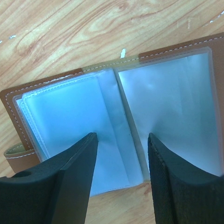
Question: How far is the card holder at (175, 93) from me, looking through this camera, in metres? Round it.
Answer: 0.13 m

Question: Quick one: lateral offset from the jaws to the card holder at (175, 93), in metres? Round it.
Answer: Right: 0.04 m

